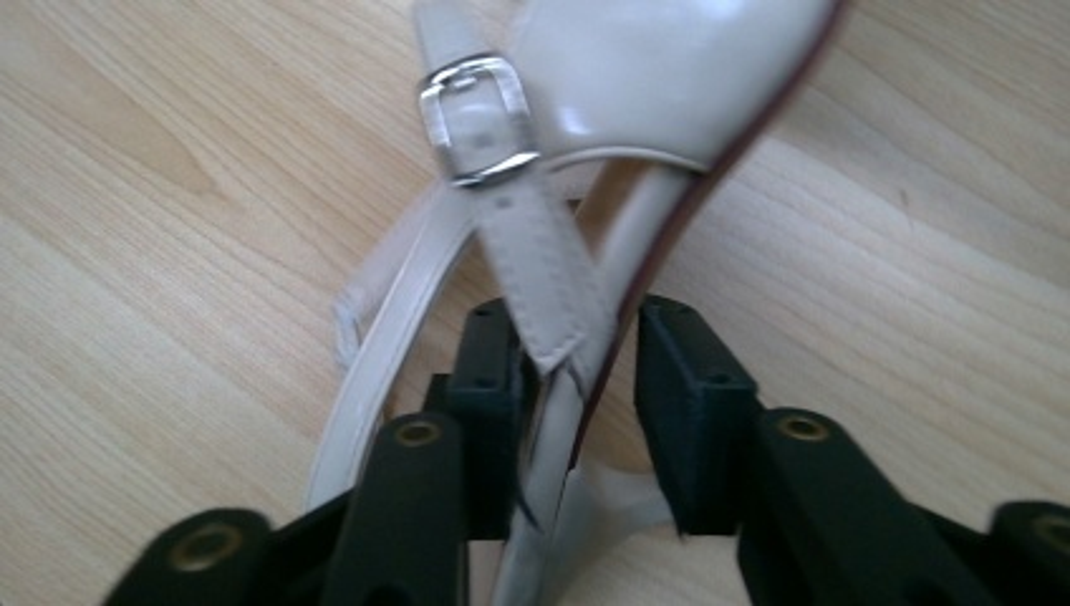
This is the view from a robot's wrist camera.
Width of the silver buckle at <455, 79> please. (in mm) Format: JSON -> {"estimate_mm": 15}
